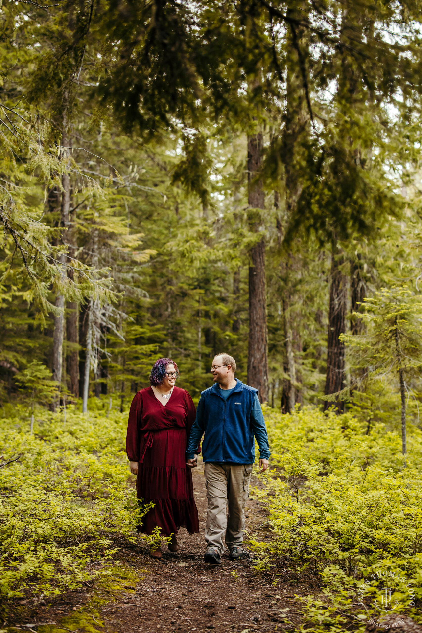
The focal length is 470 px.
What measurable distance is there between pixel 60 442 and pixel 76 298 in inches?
125

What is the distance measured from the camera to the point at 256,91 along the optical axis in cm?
324

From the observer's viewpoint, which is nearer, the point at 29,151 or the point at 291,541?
the point at 291,541

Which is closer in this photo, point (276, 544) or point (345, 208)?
point (345, 208)

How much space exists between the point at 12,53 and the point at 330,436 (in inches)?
331

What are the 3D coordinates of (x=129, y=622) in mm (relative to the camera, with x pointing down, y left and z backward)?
(2174, 575, -3348)

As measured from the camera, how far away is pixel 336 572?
3.57 metres

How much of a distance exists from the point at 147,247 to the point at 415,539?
1939 cm

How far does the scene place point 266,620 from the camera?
337 centimetres

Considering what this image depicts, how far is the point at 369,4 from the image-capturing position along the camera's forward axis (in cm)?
326

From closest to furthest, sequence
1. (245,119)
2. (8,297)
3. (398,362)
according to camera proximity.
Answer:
(245,119) < (398,362) < (8,297)

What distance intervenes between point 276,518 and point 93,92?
14.6 feet

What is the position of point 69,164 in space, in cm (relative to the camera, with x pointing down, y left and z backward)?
(-205, 191, -634)

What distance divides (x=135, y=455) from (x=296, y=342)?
12.0 metres

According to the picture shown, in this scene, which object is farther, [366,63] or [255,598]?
[255,598]

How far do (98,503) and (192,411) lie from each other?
1.41 meters

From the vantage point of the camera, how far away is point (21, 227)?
6586 millimetres

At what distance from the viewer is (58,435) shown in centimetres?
1025

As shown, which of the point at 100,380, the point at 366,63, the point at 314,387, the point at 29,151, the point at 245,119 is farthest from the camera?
the point at 314,387

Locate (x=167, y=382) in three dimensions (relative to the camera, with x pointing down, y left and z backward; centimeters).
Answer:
(74, 49, -527)

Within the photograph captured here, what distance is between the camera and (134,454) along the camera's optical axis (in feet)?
16.9

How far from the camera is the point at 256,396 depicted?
523cm

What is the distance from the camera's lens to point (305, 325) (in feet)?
56.0
